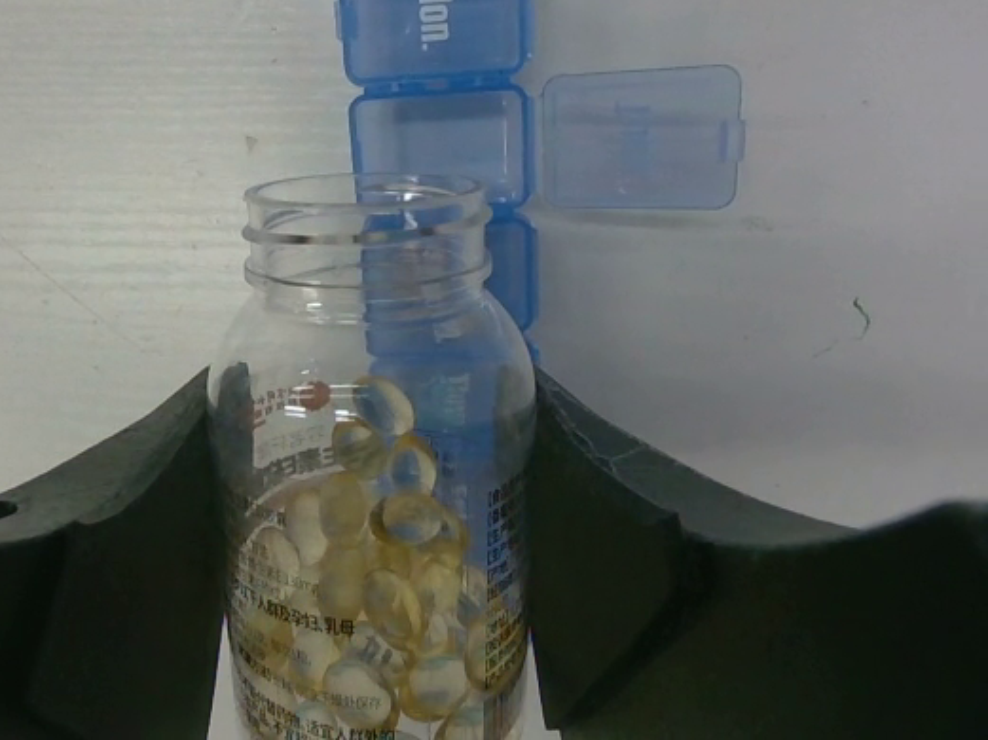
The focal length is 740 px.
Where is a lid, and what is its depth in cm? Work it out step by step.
Pixel: (641, 137)
Edge pixels: (543, 137), (744, 137)
Size in pixels = 744 - 543 = 201 px
Actual size ≈ 3.9 cm
Depth = focal length * actual size / size in pixels = 740 * 3.9 / 201 = 14.4 cm
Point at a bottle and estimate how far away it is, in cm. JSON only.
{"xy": [372, 378], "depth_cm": 9.4}
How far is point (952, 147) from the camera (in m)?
0.17
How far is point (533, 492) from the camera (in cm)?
11.6
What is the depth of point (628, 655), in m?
0.07
